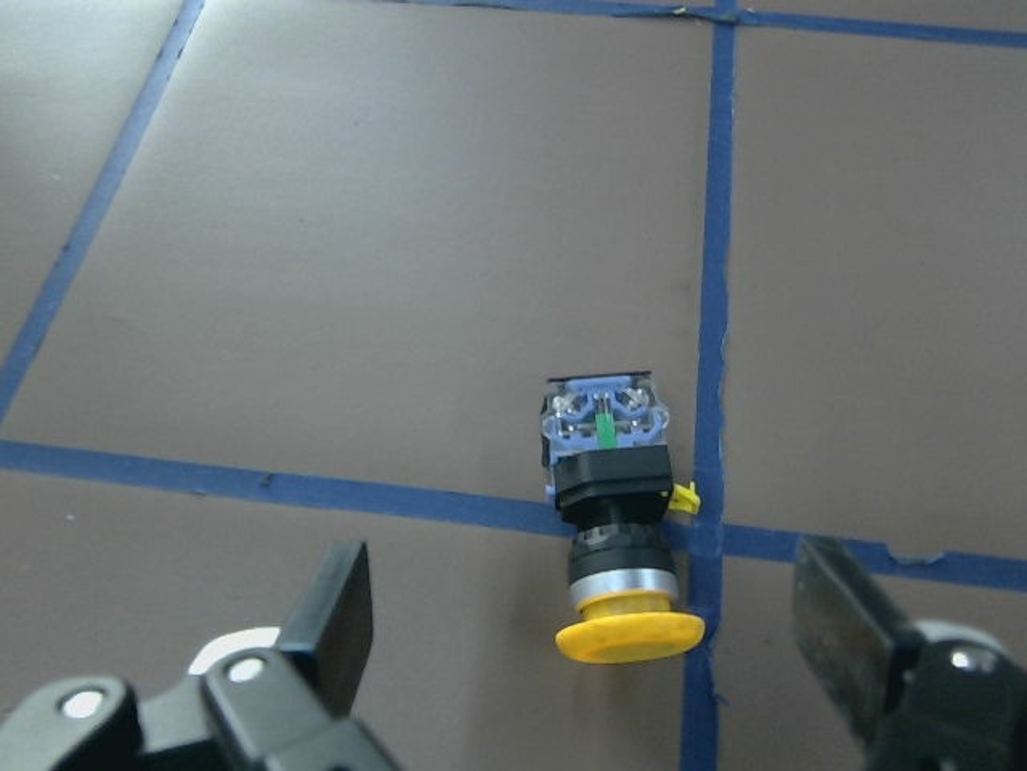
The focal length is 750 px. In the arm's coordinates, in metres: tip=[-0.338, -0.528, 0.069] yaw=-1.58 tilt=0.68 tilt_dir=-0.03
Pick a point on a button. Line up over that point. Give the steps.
Button: pixel (613, 514)
Going straight down, the gripper lands at: (571, 606)
Gap right in the picture ≈ 0.013 m
Gap up in the picture ≈ 0.024 m
Picture right, in the arm's axes = (cos(yaw), sin(yaw)) = (cos(-1.58), sin(-1.58)) = (-0.009, -1.000)
Picture up, in the arm's axes = (-sin(yaw), cos(yaw)) = (1.000, -0.009)
Move = gap right * picture right + gap up * picture up = 0.013 * (-0.009, -1.000) + 0.024 * (1.000, -0.009) = (0.024, -0.013) m
New position = tip + move = (-0.338, -0.528) + (0.024, -0.013) = (-0.314, -0.541) m
Distance to move = sqrt(0.024^2 + (-0.013)^2) = 0.027 m
Lined up before the move (within 0.02 m)? 0.027 >= 0.02, so no
